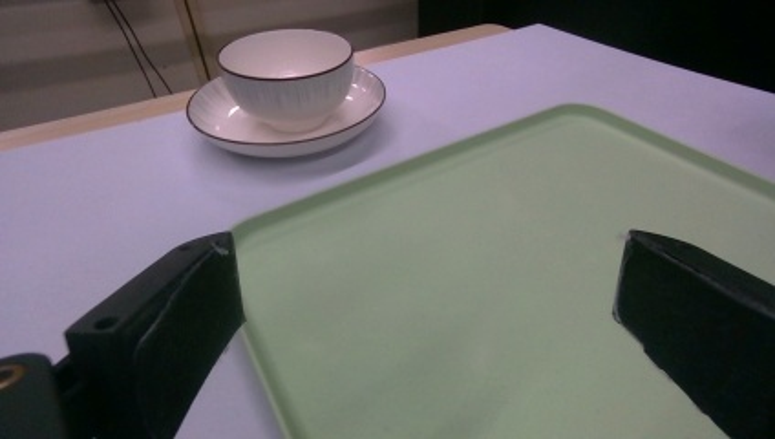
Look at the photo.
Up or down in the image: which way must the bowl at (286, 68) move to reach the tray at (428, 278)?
Down
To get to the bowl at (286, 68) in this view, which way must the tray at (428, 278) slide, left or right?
Left
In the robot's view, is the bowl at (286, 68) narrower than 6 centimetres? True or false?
False
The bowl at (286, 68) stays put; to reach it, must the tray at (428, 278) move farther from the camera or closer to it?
Farther
